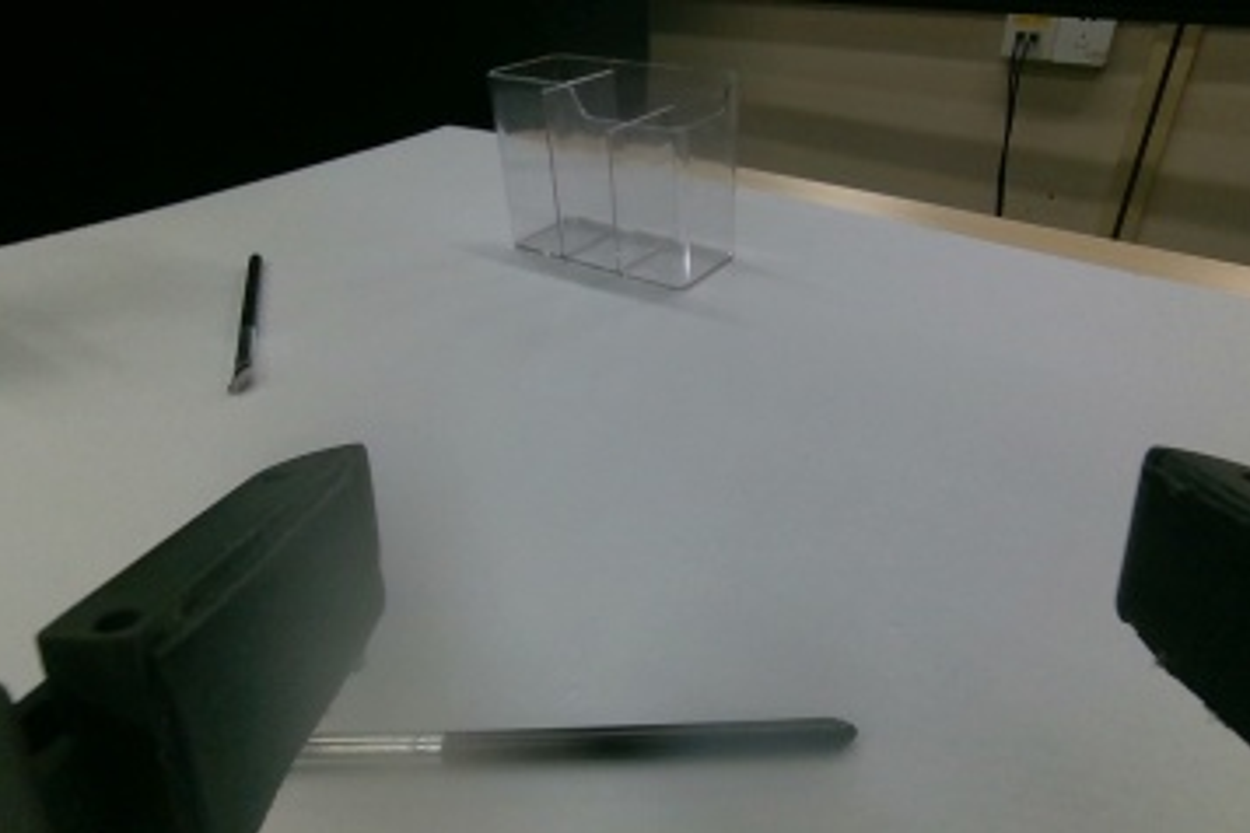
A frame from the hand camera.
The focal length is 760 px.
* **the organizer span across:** 13.0 cm
